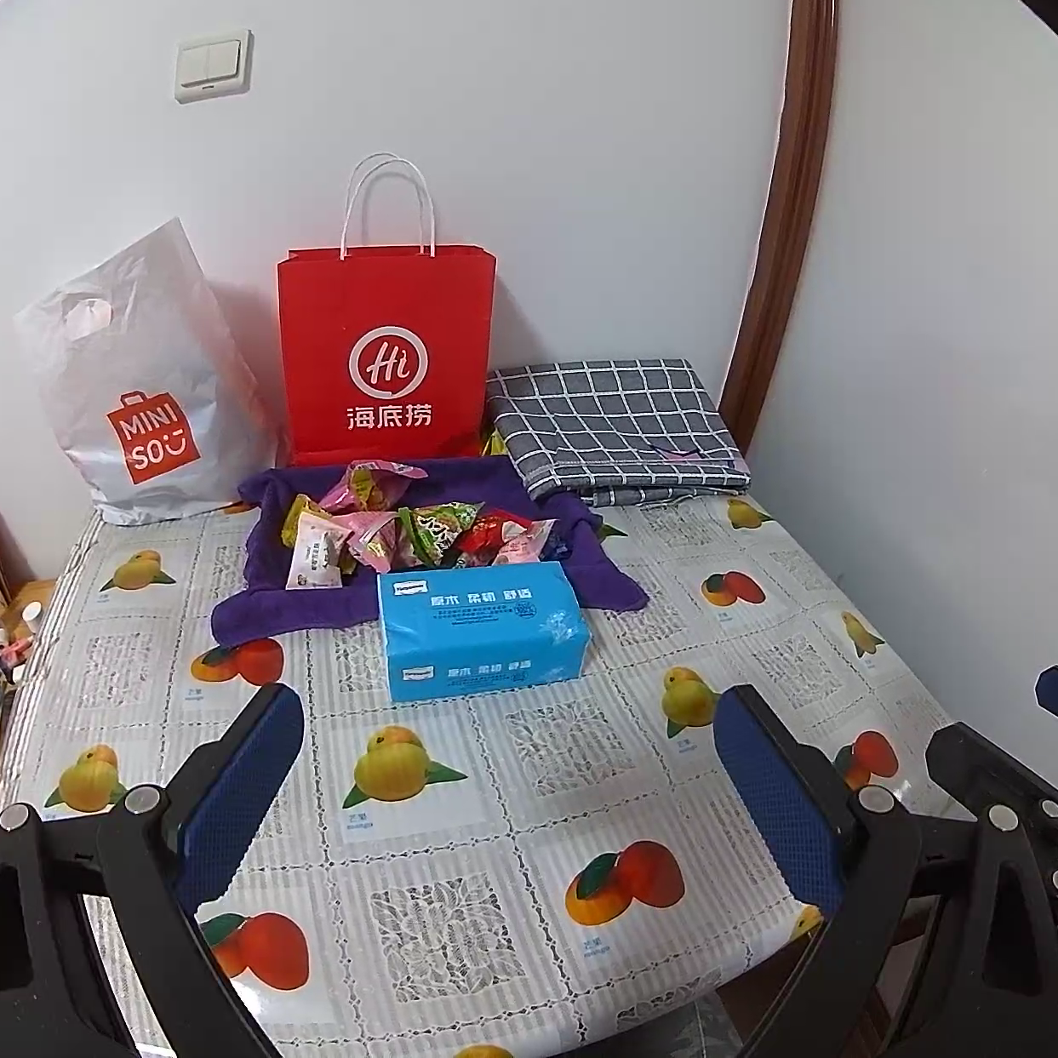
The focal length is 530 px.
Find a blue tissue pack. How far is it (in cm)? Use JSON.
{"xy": [482, 627], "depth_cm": 38.1}
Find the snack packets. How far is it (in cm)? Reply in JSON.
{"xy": [415, 531], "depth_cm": 45.3}
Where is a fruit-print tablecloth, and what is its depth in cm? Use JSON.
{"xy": [432, 820], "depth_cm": 31.1}
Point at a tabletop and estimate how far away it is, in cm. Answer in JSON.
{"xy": [482, 811], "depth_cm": 32.1}
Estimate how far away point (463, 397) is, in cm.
58.2
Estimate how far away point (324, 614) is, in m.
0.427
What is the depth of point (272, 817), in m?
0.291
